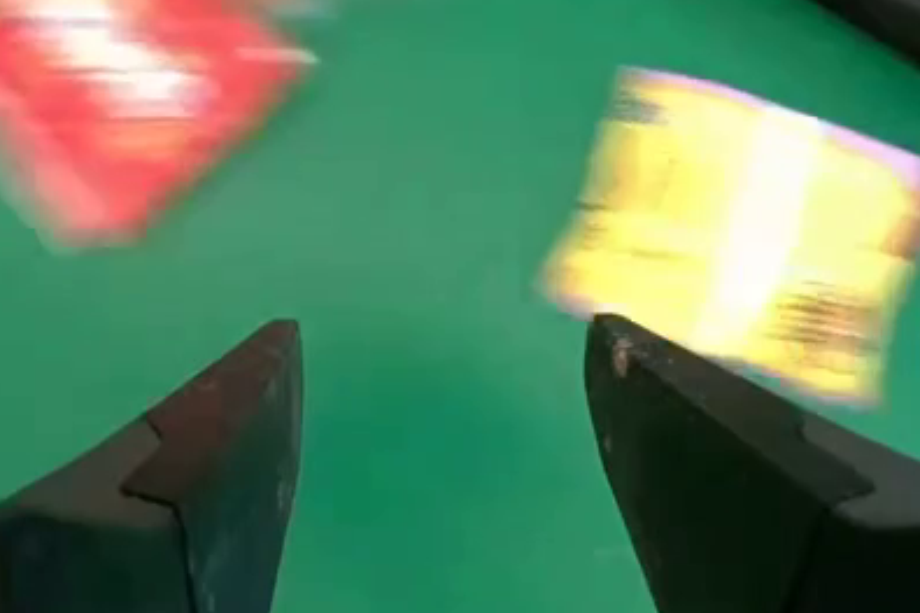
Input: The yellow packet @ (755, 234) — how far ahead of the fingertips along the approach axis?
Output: It's 9.5 centimeters.
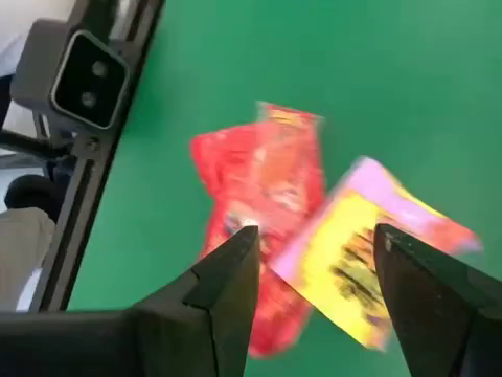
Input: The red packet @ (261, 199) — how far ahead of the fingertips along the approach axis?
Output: It's 7.5 centimeters.
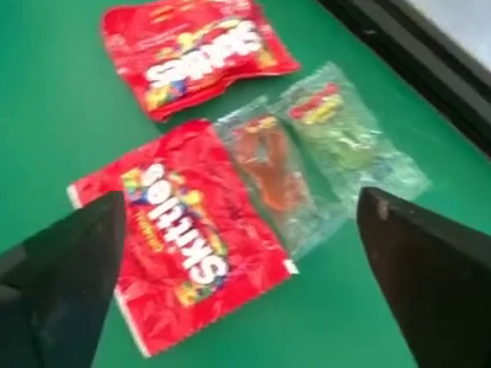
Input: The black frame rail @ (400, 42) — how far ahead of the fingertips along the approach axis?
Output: It's 9.4 centimeters.
